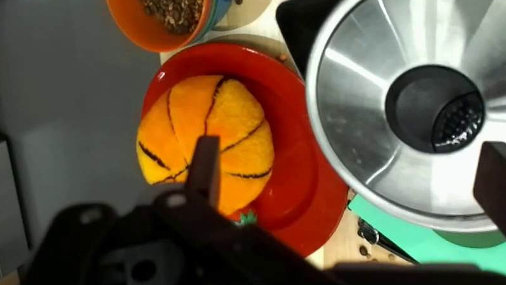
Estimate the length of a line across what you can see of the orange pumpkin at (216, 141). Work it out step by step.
Real size ≈ 13.1 cm
Edge pixels: (147, 113), (272, 165)
Size in pixels = √((272 − 147)² + (165 − 113)²) = 135 px
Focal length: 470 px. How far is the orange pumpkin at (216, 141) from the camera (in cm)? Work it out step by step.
Depth = focal length × real size ÷ size in pixels = 470 × 13.1 ÷ 135 = 45.6 cm
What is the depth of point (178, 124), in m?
0.431
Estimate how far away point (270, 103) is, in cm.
47.5
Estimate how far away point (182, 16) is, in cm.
46.8
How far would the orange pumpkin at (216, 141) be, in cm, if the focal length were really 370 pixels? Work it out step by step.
Depth = focal length × real size ÷ size in pixels = 370 × 13.1 ÷ 135 = 35.9 cm
